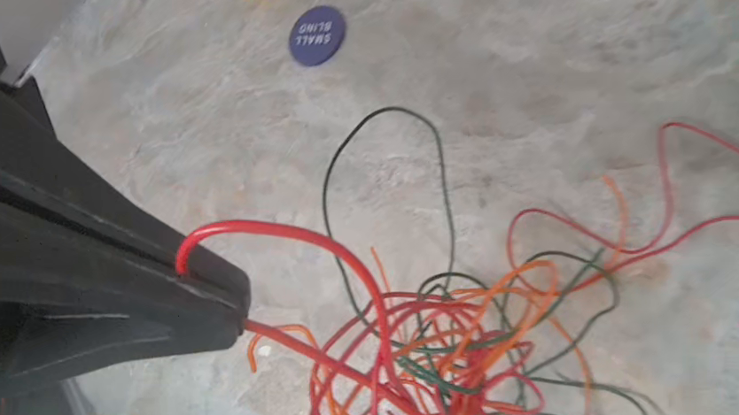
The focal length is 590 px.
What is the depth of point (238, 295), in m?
0.143
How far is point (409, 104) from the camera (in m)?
0.414
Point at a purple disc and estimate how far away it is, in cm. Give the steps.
Position in the image: (317, 31)
Edges: (294, 58), (339, 12)
Apparent size = √((339 − 294)² + (58 − 12)²) = 64 px
True size ≈ 4.9 cm
Distance from the camera = focal length × true size ÷ apparent size = 590 × 4.9 ÷ 64 = 45.2 cm
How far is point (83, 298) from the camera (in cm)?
13.0
